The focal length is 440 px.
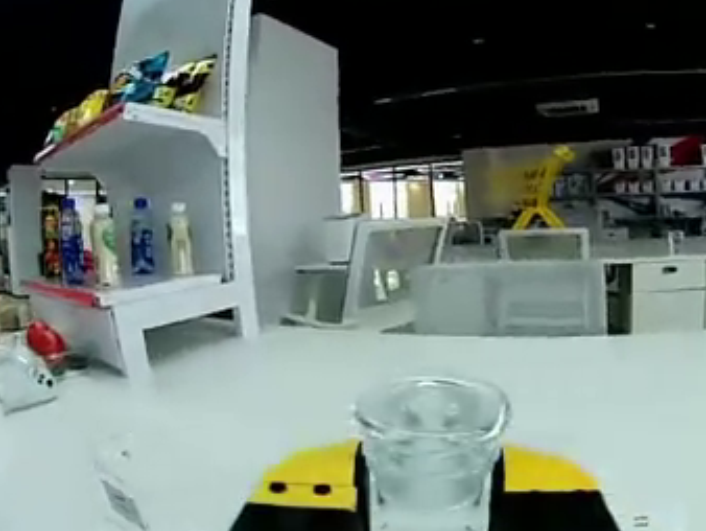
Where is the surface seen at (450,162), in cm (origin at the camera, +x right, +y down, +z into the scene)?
(112.2, -121.0, 496.7)

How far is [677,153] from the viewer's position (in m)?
4.092

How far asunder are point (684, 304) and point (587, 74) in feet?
10.676

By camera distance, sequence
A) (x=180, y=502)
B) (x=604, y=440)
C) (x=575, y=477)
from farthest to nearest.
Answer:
(x=604, y=440) → (x=180, y=502) → (x=575, y=477)

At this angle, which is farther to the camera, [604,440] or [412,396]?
[604,440]

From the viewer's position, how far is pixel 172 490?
42.5 centimetres

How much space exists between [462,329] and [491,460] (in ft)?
3.212

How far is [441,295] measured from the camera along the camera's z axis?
1062 mm

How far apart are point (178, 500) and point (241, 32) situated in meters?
1.054

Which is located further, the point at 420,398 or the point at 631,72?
the point at 631,72

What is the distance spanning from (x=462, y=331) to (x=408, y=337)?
148mm

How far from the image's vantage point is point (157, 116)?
2.780 ft

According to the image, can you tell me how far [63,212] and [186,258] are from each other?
14.05 inches

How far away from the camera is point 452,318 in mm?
1038

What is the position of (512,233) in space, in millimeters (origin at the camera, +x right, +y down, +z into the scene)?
(764, -152, 2016)

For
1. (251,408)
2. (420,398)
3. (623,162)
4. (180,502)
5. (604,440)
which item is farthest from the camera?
(623,162)

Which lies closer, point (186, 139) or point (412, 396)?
point (412, 396)

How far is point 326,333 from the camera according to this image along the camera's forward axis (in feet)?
3.623

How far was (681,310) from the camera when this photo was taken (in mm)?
1701

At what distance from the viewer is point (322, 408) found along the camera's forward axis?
652mm

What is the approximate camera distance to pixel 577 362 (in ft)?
2.279

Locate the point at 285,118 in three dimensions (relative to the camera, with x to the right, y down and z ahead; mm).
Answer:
(-523, -1063, 3093)

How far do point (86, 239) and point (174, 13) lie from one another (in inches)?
28.05
